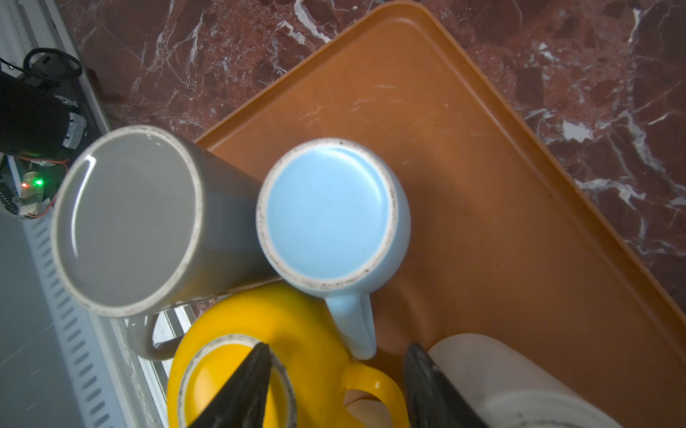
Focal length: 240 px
> Of the two, the orange tray at [482, 184] and the yellow mug at [297, 325], which one is farther back?
A. the yellow mug
B. the orange tray
B
> Give me the range from the camera to point [484, 51].
A. 20 centimeters
B. 11 centimeters
A
> Give the depth of point [398, 362] relative to the camera.
A. 10 centimeters
B. 6 centimeters
C. 31 centimeters
D. 18 centimeters
D
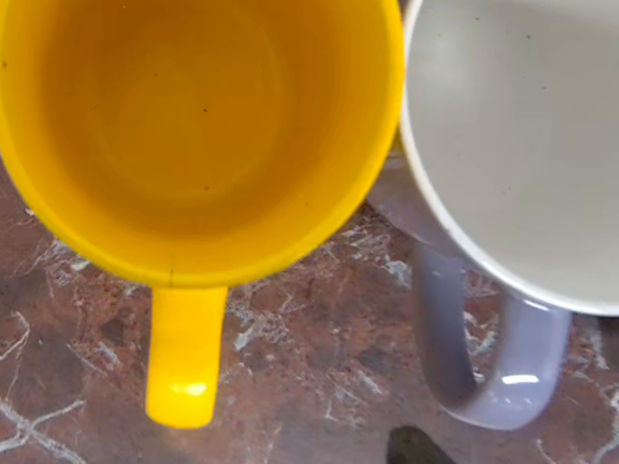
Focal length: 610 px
> Of the two, the upright yellow mug at [193, 66] and point [569, 419], which one is farther back?
A. the upright yellow mug at [193, 66]
B. point [569, 419]
B
> Give me the range from the camera to point [46, 0].
A. 7 centimeters
B. 12 centimeters
B
> Give the depth of point [135, 452] relative to the camera.
A. 10 centimeters
B. 22 centimeters
C. 46 centimeters
D. 97 centimeters
B
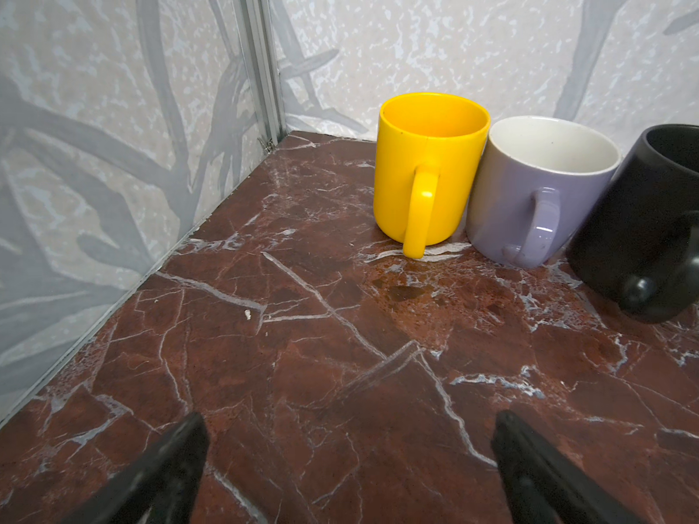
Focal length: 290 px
> Of the two, the yellow mug at [430, 168] and point [392, 109], which one is farther back?
A. point [392, 109]
B. the yellow mug at [430, 168]
A
> Give me the range from the camera to point [647, 124].
A. 34 centimeters
B. 22 centimeters
C. 54 centimeters
A
> Give the depth of point [460, 284] relative to the camera.
A. 51 centimeters
B. 24 centimeters
B
